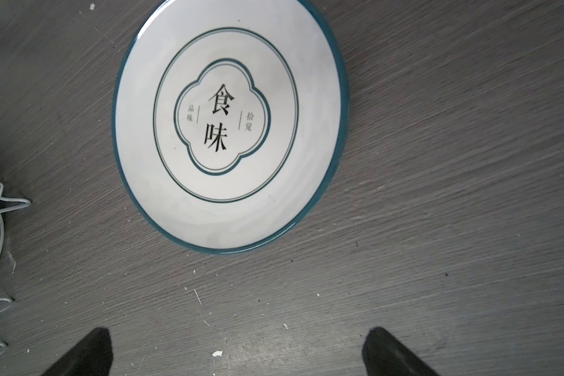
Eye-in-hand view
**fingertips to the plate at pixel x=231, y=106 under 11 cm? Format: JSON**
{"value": false}

